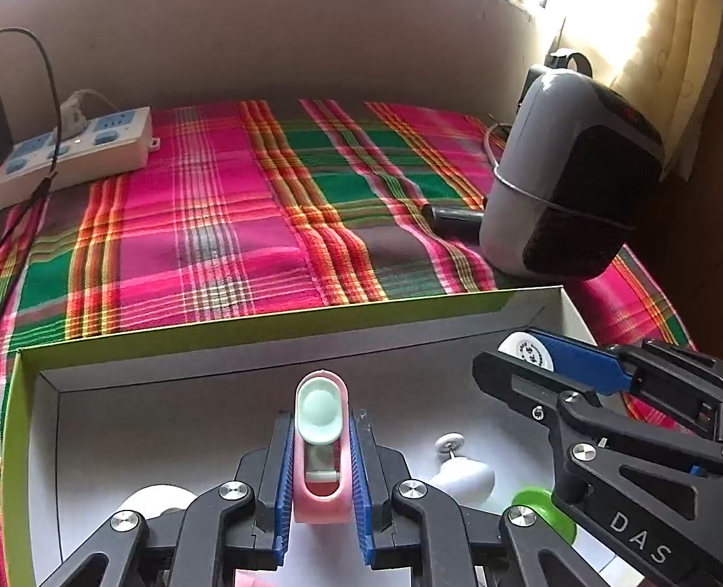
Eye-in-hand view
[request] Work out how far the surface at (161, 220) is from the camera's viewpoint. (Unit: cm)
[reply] The surface at (161, 220) sits about 18.3cm away.
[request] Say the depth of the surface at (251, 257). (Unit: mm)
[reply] Maybe 172mm.
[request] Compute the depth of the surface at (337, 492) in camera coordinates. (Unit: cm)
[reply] Somewhere near 9.0cm.
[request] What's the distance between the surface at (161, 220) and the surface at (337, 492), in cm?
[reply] approx 17.6cm
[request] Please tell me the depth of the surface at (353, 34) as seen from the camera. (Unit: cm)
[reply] Depth: 35.0cm.
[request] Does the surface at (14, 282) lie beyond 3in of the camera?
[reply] Yes.
